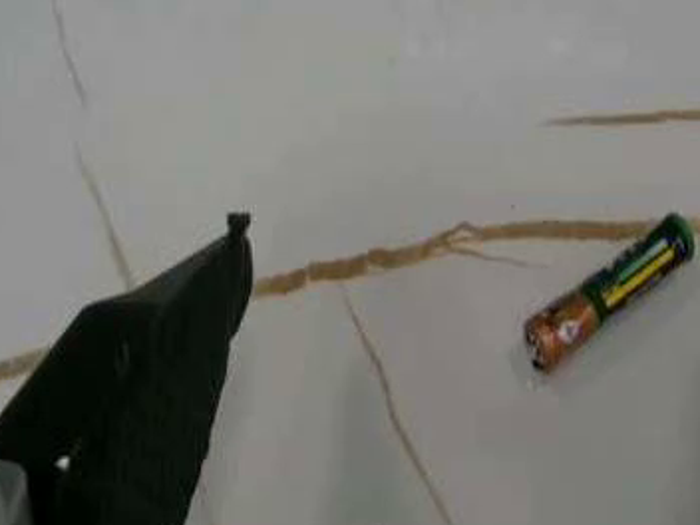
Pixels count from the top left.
how far the green-and-orange battery at (605, 293) from point (545, 480)
(Unit: mm)

34 mm

The green-and-orange battery at (605, 293) is further than point (168, 444) by how much? (Unit: mm)

41 mm

Distance of point (468, 434) from camera < 76 mm?

no

Camera-to-point (575, 510) range? (Unit: mm)

119 mm

Can you measure point (468, 434) to point (285, 72)? (Unit: mm)

99 mm

Camera distance of point (462, 76)? (Unit: mm)

177 mm

Which lies at the greater depth: point (197, 333) or point (285, 72)?

point (285, 72)

